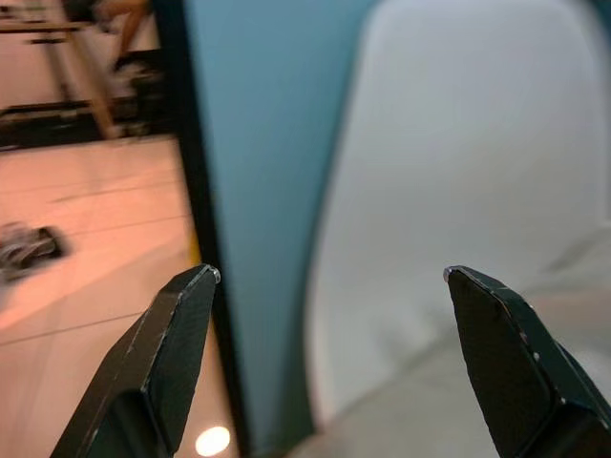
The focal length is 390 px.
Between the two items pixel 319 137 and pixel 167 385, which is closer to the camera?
pixel 167 385

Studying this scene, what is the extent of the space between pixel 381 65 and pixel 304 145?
0.371ft

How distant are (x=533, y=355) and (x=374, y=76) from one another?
34.2 cm

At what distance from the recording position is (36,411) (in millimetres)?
856

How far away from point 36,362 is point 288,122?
0.965 metres

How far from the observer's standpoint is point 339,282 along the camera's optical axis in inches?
15.84

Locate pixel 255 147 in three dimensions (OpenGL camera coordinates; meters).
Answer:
(-0.056, 0.086, -0.413)

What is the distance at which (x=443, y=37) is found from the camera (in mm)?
383

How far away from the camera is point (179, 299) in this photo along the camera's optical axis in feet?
0.279

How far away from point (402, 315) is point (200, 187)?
25.7cm

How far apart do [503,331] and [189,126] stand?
0.368 meters

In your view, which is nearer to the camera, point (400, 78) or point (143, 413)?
point (143, 413)

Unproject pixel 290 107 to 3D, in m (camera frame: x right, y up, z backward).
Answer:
(-0.019, 0.126, -0.404)

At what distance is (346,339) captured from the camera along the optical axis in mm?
399

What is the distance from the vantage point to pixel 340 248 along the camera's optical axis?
0.398 meters

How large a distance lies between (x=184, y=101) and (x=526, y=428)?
0.382 metres

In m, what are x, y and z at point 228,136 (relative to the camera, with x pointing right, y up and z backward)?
(-0.082, 0.094, -0.400)

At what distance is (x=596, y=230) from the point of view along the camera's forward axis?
0.455 m

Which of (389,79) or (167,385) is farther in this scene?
(389,79)

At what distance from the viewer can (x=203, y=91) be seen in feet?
1.229

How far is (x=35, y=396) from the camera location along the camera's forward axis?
2.903ft
